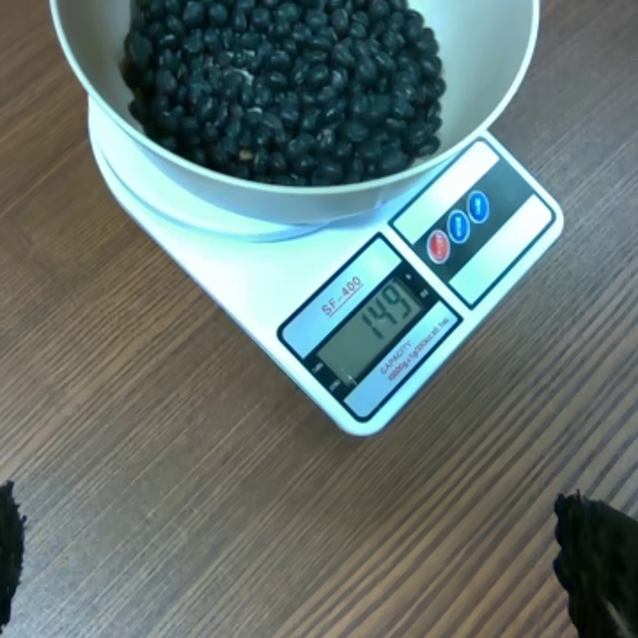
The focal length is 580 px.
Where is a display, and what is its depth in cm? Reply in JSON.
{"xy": [362, 339], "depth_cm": 25.3}
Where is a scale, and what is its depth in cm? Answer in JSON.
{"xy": [362, 293], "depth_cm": 25.6}
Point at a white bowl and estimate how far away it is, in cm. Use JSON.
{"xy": [484, 27], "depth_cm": 22.7}
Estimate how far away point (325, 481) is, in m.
0.26
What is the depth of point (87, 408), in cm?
25.7
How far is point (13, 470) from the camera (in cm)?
24.8
